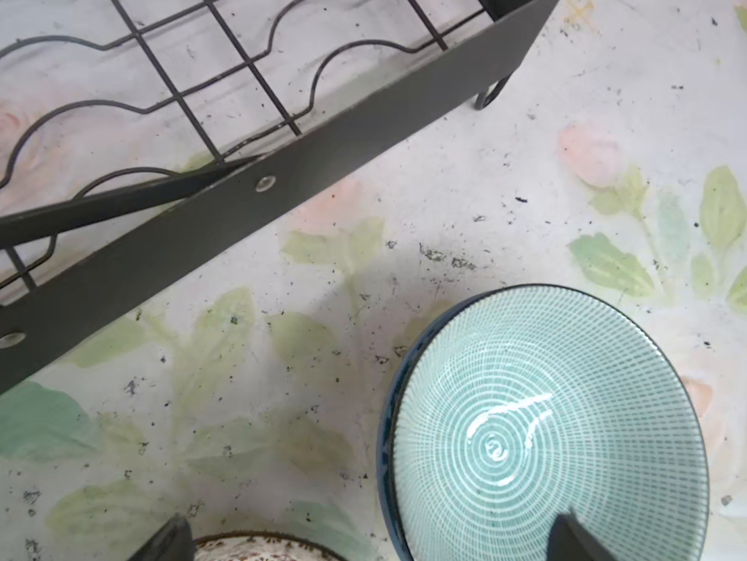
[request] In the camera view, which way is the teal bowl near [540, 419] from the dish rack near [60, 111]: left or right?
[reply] Right.
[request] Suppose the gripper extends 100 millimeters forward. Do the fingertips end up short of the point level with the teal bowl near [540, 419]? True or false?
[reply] False.
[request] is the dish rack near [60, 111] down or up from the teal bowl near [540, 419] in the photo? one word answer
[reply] Up.
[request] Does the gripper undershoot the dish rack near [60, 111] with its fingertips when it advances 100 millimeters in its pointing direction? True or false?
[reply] True.
